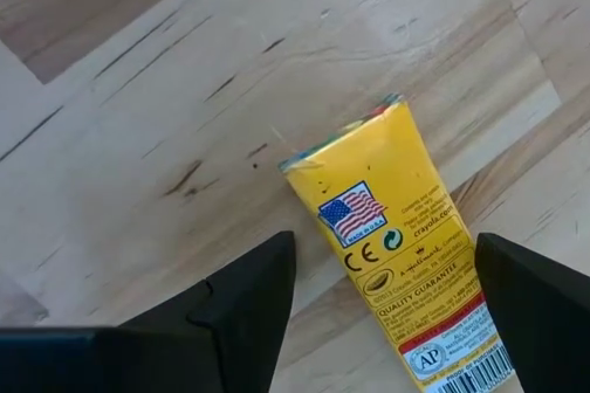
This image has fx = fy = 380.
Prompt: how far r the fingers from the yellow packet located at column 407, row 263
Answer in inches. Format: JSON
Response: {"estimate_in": 0.6}

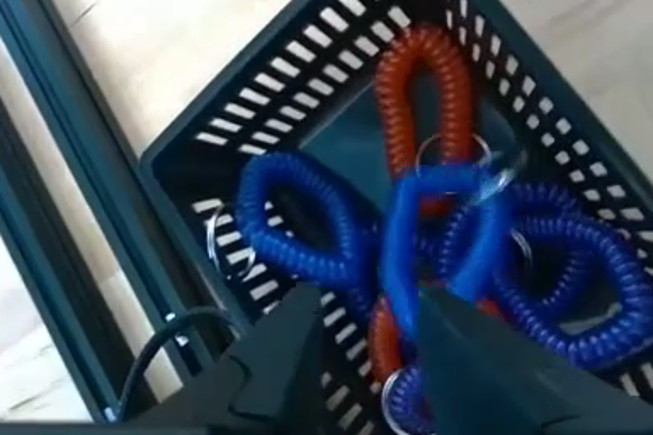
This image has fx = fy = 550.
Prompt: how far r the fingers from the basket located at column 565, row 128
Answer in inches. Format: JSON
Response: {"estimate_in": 3.0}

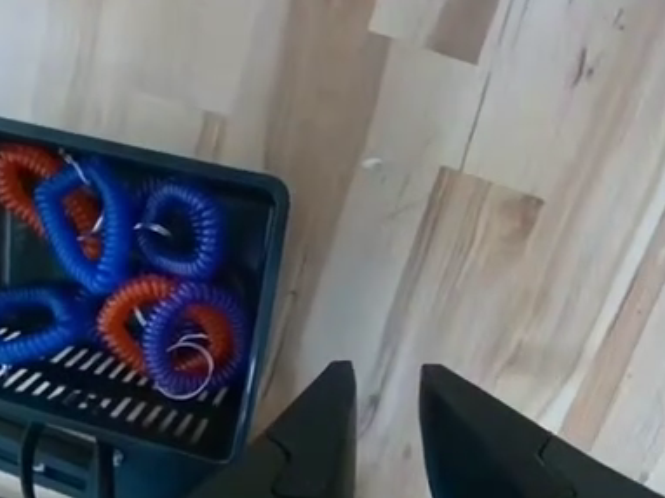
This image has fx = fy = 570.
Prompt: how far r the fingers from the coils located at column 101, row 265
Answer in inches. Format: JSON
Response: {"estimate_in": 6.1}

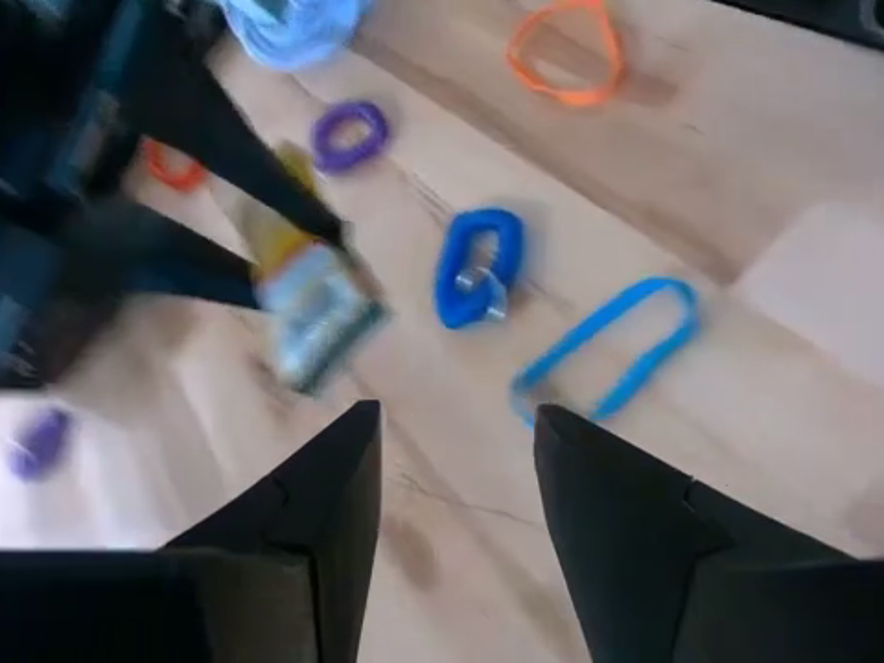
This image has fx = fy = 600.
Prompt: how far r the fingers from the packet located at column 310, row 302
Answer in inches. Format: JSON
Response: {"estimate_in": 3.0}

